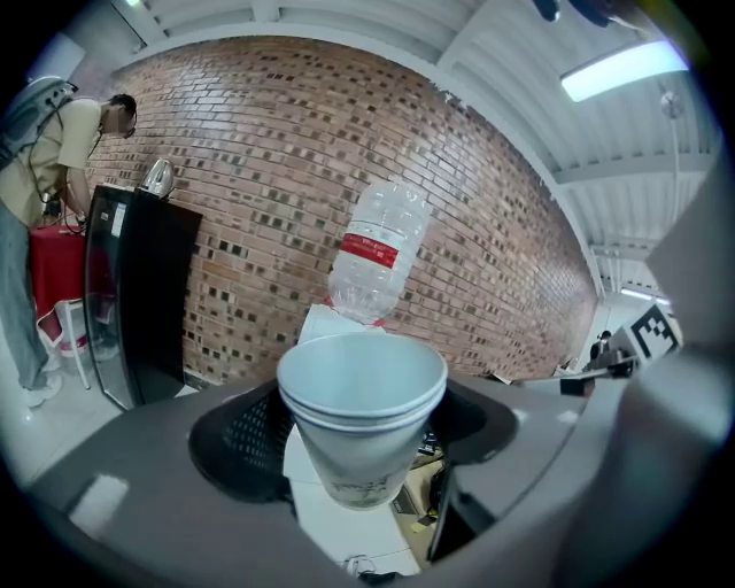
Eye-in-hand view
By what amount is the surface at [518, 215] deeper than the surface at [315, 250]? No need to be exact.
approximately 9 in
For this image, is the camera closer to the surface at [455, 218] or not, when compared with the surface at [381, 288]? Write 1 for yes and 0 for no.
0
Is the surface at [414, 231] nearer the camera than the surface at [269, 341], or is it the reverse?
the surface at [414, 231]
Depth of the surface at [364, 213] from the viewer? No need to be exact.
approximately 19 in
